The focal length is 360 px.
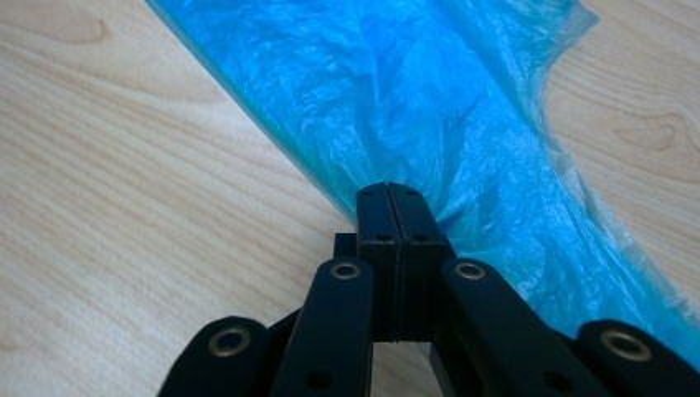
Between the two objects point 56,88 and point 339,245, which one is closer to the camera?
point 339,245

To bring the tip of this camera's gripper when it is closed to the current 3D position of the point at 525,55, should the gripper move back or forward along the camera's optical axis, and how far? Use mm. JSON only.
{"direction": "forward", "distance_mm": 19}

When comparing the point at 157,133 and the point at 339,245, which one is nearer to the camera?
the point at 339,245

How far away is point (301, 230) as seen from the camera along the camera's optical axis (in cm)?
11.1

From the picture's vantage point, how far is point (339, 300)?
6.4 centimetres

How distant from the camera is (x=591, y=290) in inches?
3.96

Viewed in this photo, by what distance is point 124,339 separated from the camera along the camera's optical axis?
10.1 centimetres

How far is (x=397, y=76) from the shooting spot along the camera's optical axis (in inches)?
4.23

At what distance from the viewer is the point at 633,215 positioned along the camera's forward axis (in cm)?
11.6

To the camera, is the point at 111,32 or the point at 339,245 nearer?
the point at 339,245

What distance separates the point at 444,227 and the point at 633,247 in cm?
6.7

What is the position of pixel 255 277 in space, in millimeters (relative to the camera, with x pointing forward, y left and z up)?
(107, 28, -24)

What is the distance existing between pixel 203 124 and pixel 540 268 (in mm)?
110

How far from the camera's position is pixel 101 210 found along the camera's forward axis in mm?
111

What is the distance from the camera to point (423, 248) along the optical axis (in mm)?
76

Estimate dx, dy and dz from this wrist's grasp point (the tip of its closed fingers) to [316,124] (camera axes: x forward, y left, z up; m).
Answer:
(0.008, 0.020, 0.031)

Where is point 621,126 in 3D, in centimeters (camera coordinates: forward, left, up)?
(12.5, -9.6, 2.5)

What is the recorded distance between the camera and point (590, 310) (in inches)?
3.64

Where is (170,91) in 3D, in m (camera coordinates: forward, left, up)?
(0.123, 0.061, 0.036)

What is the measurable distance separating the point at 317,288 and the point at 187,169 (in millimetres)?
72

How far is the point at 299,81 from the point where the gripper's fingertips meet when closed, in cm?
5.5

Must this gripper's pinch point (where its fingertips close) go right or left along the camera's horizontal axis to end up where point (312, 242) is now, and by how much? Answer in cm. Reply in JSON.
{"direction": "left", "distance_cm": 2.0}

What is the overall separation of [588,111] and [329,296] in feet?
0.39

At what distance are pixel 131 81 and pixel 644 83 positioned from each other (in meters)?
0.18

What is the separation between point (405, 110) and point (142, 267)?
91mm
